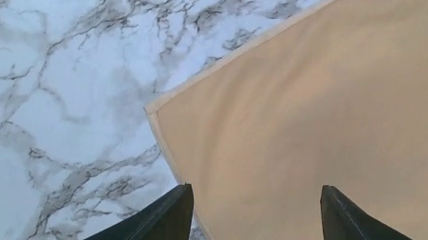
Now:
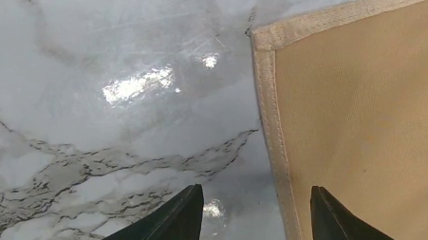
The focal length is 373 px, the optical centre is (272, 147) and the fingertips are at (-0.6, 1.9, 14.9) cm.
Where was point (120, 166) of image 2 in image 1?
[104, 168]
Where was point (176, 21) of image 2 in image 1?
[122, 93]
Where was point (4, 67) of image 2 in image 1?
[48, 131]
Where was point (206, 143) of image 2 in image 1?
[144, 148]
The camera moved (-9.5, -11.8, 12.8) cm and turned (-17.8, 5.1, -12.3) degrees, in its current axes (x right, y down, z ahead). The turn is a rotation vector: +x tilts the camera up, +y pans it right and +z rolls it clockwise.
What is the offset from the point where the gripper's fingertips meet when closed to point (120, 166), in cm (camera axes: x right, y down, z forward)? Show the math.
Same point in image 1: (104, 168)
Lens distortion: small
Without the rotation = (104, 168) rotated by (17.8, -5.1, 12.3) degrees = (65, 4)
Parallax in y = 4 - 166 = -162 px
Pixels from centre = 4 - 147 = -143 px
Depth = (focal length * move down - pixels from centre * move ahead) / parallax = (373 * (-11.8) - (-143) * 12.8) / (-162) = (-4401.4 - (-1830.4)) / (-162) = -2571 / (-162) = 15.9 cm
Right of the camera = (x - centre x) * depth / focal length = (120 - 272) * 15.9 / 373 = -6.5 cm
Down from the camera = (y - centre y) * depth / focal length = (166 - 147) * 15.9 / 373 = 0.8 cm
Offset = (right, down, depth) - fingertips = (-6.5, 0.8, 15.9) - (-0.6, 1.9, 14.9) = (-5.9, -1.1, 1.0) cm
If I closed now, would that point be between the fingertips? no
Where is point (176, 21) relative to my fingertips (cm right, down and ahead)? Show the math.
Same point in image 1: (122, 93)
Lens distortion: small
Without the rotation = (122, 93) rotated by (17.8, -5.1, 12.3) degrees = (92, -82)
Parallax in y = -82 - 21 = -103 px
Pixels from centre = -82 - 147 = -229 px
Depth = (focal length * move down - pixels from centre * move ahead) / parallax = (373 * (-11.8) - (-229) * 12.8) / (-103) = (-4401.4 - (-2931.2)) / (-103) = -1470.2 / (-103) = 14.3 cm
Right of the camera = (x - centre x) * depth / focal length = (176 - 272) * 14.3 / 373 = -3.7 cm
Down from the camera = (y - centre y) * depth / focal length = (21 - 147) * 14.3 / 373 = -4.8 cm
Offset = (right, down, depth) - fingertips = (-3.7, -4.8, 14.3) - (-0.6, 1.9, 14.9) = (-3.1, -6.7, -0.6) cm
If I closed now, would that point be between the fingertips? no
